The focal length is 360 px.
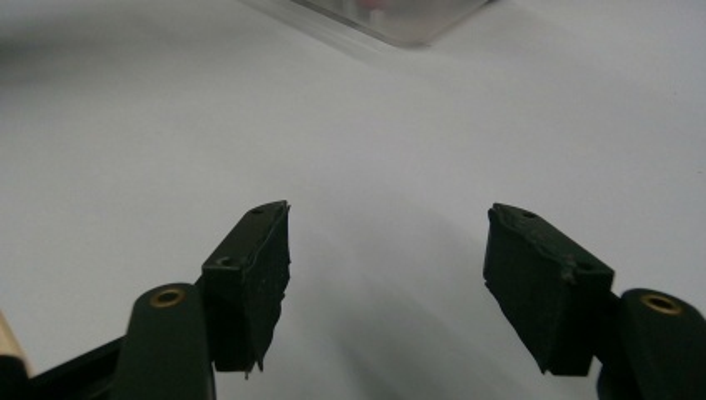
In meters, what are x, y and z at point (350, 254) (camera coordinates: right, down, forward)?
(-0.001, 0.022, 0.145)

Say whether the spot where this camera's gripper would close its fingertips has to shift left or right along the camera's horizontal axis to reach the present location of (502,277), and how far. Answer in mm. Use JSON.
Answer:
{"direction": "right", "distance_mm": 28}

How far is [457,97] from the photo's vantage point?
0.205m

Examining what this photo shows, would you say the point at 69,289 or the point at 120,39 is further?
the point at 120,39

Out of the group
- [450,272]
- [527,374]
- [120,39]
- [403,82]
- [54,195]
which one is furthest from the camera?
[120,39]

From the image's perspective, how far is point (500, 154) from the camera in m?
0.176

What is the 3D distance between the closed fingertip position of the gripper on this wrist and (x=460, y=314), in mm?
48

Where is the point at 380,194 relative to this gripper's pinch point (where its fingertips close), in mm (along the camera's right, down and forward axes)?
(4, -9, 51)

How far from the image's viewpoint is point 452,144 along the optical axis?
7.14 inches

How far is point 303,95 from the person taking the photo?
0.209m

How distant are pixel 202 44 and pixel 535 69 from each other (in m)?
0.219

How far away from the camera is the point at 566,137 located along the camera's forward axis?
0.600ft

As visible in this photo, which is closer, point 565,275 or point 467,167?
point 565,275

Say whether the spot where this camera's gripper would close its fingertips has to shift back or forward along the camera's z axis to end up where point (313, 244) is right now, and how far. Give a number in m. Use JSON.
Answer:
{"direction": "forward", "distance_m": 0.036}

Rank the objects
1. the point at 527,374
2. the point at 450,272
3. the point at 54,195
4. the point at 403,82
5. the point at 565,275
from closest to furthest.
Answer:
the point at 565,275, the point at 527,374, the point at 450,272, the point at 54,195, the point at 403,82

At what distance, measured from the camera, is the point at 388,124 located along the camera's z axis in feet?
0.630

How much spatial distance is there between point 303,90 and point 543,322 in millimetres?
178

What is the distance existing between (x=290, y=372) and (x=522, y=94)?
0.187 m

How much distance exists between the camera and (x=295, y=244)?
0.488ft

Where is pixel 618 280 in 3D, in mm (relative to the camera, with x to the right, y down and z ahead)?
(99, 30, 134)

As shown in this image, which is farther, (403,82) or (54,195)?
(403,82)

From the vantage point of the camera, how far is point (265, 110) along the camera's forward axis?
0.663 feet

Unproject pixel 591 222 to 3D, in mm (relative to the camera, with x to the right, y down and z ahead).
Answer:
(100, 10, 150)

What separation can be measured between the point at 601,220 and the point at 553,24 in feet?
0.566

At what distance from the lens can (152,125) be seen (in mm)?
198

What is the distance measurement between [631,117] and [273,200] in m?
0.191
